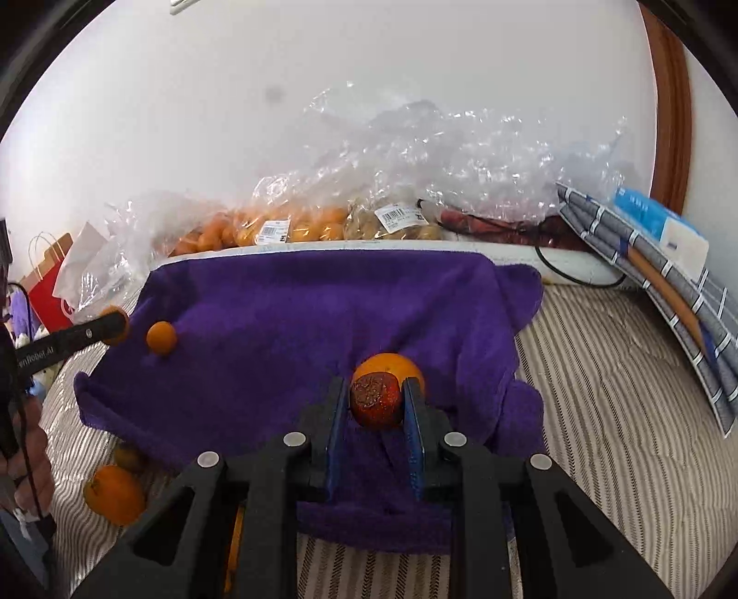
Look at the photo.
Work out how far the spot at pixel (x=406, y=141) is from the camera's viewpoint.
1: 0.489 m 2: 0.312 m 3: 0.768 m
2
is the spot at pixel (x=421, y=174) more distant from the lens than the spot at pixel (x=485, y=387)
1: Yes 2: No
1
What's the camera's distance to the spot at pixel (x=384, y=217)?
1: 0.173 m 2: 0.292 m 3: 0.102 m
2
